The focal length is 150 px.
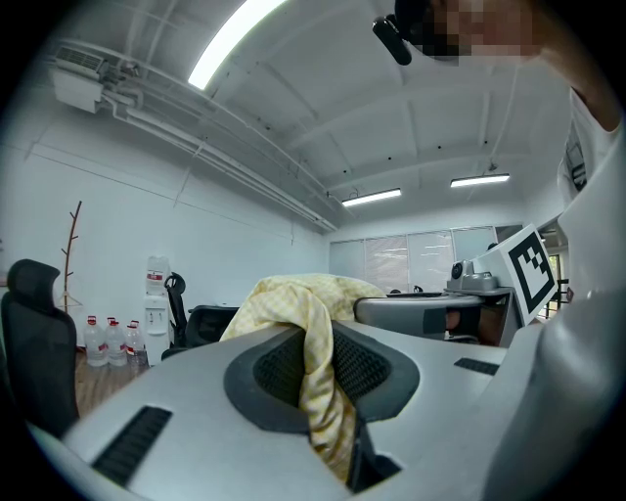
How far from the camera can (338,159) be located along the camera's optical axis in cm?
285.1

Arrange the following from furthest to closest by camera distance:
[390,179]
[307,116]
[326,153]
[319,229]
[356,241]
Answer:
[319,229] > [356,241] > [390,179] > [326,153] > [307,116]

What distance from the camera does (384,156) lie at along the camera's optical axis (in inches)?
101.76

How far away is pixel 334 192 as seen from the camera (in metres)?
3.848

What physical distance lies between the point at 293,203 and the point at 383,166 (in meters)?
2.057

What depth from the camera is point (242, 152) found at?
7.553 ft

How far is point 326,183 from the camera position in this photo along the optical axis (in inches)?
137.93

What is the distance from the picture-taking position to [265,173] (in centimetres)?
274.3

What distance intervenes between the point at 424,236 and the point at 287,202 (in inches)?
124.26

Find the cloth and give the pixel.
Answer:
[316, 377]

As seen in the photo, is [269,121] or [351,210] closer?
[269,121]

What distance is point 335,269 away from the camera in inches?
160.94

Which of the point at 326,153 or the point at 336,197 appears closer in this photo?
the point at 326,153

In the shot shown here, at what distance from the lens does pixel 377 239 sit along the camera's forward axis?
358.5 cm

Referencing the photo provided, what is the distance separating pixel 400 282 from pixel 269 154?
3.853 m

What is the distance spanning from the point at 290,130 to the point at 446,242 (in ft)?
13.003

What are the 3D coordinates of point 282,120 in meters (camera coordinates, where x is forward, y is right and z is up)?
(2.023, -0.537, 2.183)

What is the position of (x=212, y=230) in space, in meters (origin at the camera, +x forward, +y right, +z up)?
(1.990, -1.542, 0.275)
